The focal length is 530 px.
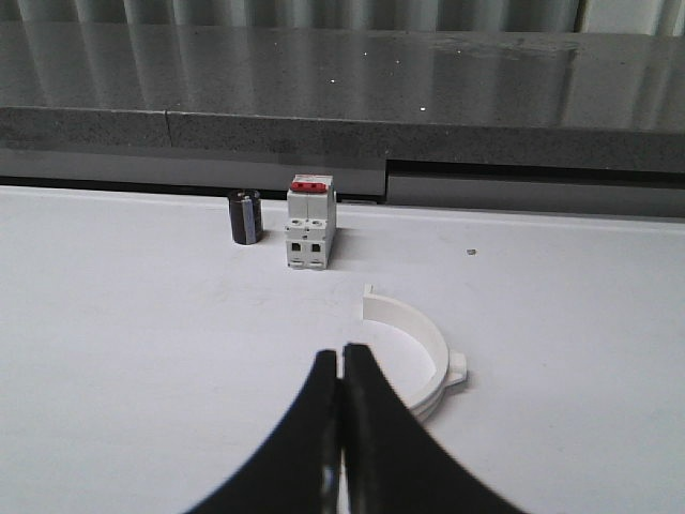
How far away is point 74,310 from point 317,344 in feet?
0.64

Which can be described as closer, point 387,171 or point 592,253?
point 592,253

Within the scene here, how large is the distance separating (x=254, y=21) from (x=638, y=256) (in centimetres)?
90.7

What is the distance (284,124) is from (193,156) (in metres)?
0.12

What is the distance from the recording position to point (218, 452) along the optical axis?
0.990 ft

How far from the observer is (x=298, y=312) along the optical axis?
16.25 inches

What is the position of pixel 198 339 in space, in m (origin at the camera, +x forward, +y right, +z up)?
(0.386, -0.102, -0.070)

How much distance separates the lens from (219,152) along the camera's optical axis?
0.57 metres

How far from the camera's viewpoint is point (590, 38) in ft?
3.10

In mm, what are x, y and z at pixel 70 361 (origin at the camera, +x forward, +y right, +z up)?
(367, -186, -81)

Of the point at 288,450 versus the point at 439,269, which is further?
the point at 439,269

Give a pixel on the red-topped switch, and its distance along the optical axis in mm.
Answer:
(311, 224), 447 mm

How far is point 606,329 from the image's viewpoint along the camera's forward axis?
0.39 m

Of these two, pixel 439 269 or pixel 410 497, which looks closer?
pixel 410 497

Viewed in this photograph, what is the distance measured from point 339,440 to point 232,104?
1.736ft

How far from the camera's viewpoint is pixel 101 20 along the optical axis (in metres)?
1.15

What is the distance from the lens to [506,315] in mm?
408

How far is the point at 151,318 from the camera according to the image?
0.41 meters
